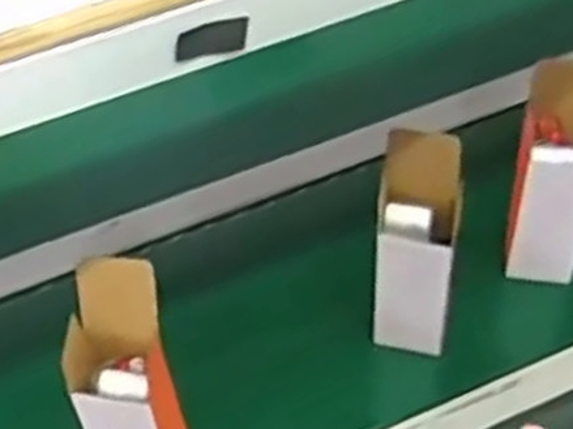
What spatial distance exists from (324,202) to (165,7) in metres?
0.68

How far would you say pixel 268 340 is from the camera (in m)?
1.18

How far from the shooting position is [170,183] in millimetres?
1352

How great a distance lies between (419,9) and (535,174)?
0.43 m

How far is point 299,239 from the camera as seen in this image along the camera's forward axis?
3.722ft

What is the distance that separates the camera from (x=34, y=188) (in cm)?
128.4

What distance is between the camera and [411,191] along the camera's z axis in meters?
0.84

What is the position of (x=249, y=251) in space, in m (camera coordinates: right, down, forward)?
(-0.043, 0.041, 1.132)

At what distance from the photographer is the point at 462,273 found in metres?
1.06

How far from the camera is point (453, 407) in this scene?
902mm

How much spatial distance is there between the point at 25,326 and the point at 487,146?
594mm

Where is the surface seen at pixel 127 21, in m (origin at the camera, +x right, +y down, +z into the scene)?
(-0.076, -0.092, 0.458)

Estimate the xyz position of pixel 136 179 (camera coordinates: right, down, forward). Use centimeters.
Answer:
(-20.7, -4.9, 134.1)

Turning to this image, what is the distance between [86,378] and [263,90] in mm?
653

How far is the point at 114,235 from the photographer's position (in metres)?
1.08

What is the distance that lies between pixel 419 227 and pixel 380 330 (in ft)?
0.49

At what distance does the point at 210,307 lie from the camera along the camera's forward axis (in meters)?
1.16
